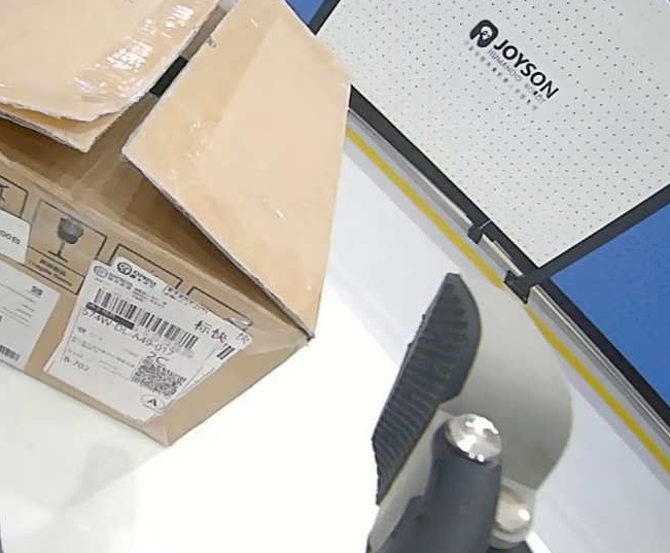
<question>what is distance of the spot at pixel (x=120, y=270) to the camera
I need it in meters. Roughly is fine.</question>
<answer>0.21 m</answer>
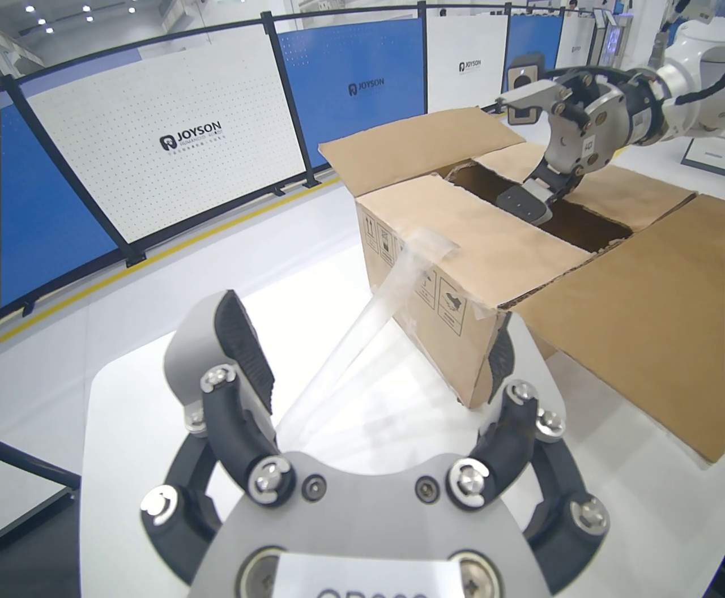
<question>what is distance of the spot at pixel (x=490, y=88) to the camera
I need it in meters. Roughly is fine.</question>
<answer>2.98 m</answer>
